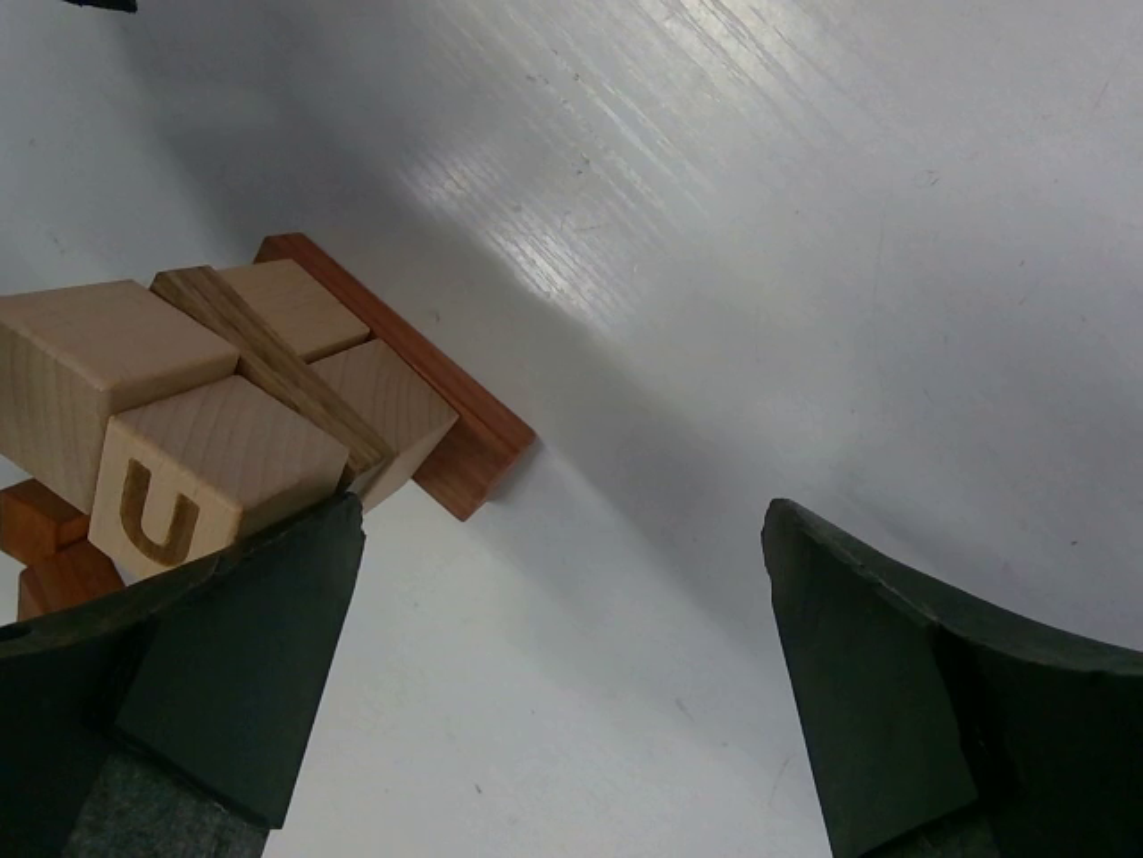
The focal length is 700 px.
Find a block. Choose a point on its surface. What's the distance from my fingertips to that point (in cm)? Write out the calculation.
Where the fingertips would meet: at (560, 512), depth ≈ 14.9 cm
Block: at (90, 353), depth ≈ 12.1 cm
Ahead = object depth − fingertip depth = 12.1 − 14.9 = -2.8 cm
Right of the fingertips ≈ -8.1 cm
Down from the fingertips ≈ -3.1 cm
Distance = √(ahead² + right² + down²) = √((-2.8)² + (-8.1)² + (-3.1)²) = 9.1 cm
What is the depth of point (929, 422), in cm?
16.0
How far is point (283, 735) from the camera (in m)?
0.112
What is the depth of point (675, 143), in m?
0.159
